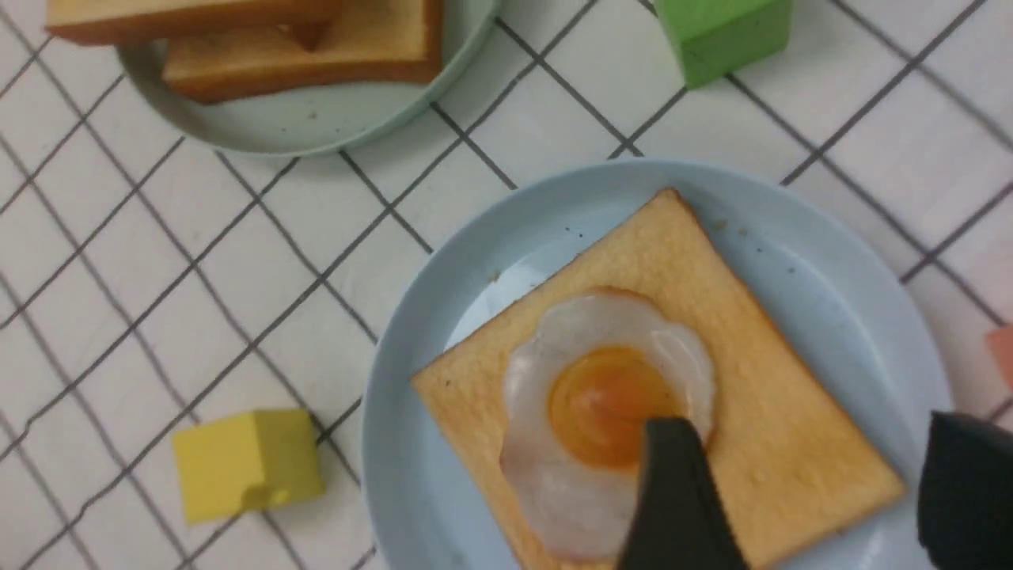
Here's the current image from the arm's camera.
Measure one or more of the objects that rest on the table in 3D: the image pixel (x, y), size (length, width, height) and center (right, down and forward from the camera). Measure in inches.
yellow block: [254, 460]; [1.5, 1.3, 1.3]; [-3.6, 2.6, 10.5] in

